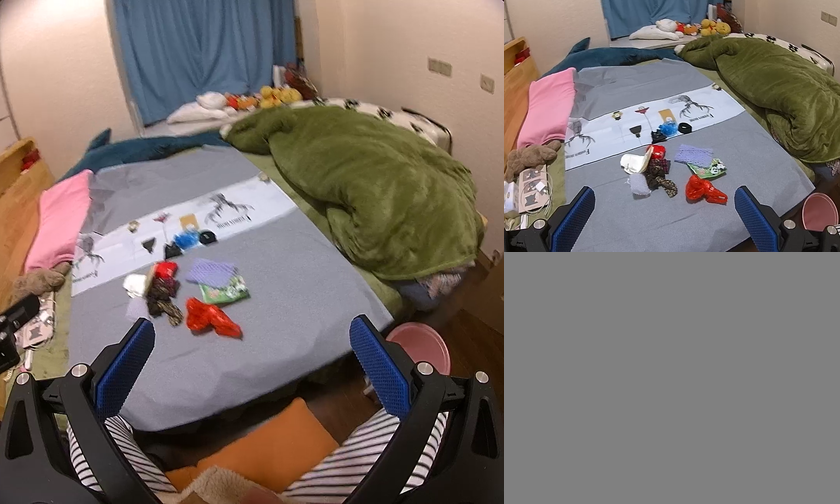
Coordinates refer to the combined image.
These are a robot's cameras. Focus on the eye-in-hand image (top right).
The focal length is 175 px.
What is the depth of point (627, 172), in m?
0.63
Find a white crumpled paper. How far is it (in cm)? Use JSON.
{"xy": [632, 163], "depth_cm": 63.6}
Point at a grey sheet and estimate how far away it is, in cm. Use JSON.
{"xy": [637, 231], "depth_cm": 47.3}
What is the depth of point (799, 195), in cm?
48.0
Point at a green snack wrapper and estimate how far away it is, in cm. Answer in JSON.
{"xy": [708, 170], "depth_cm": 61.4}
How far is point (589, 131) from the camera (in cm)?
80.1
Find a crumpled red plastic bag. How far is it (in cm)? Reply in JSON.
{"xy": [703, 189], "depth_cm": 51.5}
